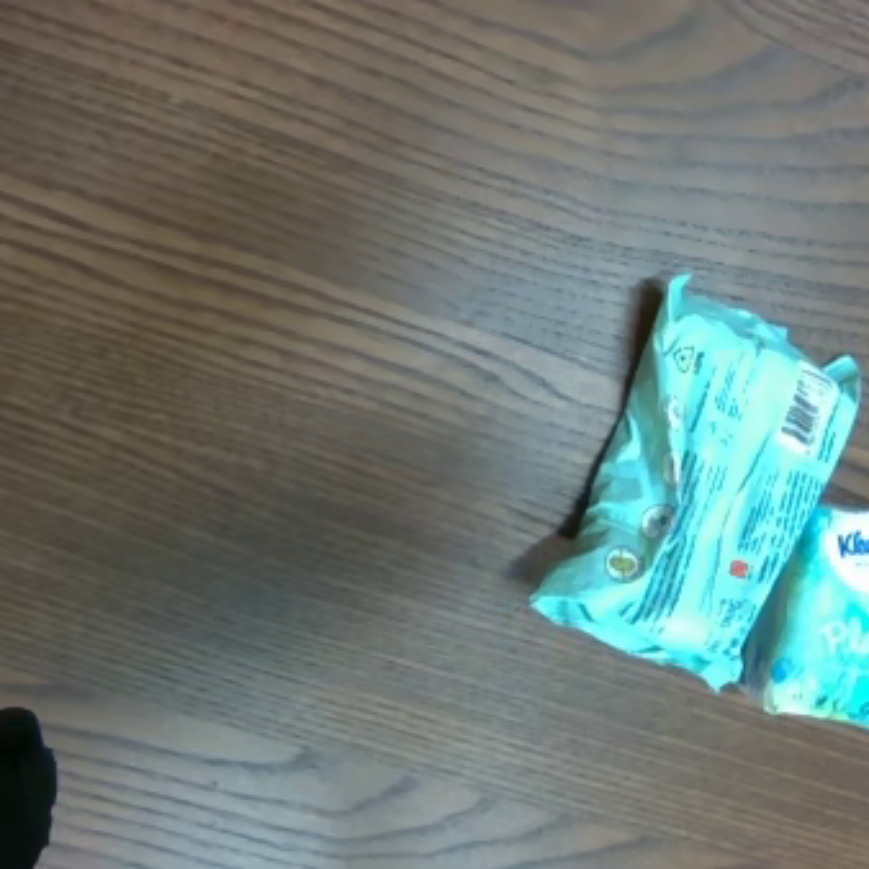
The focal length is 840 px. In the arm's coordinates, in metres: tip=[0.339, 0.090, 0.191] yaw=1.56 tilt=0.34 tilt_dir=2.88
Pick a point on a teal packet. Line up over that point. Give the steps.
Teal packet: at (736, 420)
Spot straight below the gripper: (411, 491)
Error right in the picture ≈ 0.105 m
Error up in the picture ≈ 0.027 m
Picture right, in the arm's axes = (cos(yaw), sin(yaw)) = (cos(1.56), sin(1.56)) = (0.011, 1.000)
Picture up, in the arm's axes = (-sin(yaw), cos(yaw)) = (-1.000, 0.011)
Move = error right × picture right + error up × picture up = 0.105 × (0.011, 1.000) + 0.027 × (-1.000, 0.011) = (-0.026, 0.105) m
Target = tip + move = (0.339, 0.090) + (-0.026, 0.105) = (0.313, 0.195) m
Distance to move = √((-0.026)² + 0.105²) = 0.108 m
Lined up to begin with (within 0.02 m)? 0.108 ≥ 0.02, so no
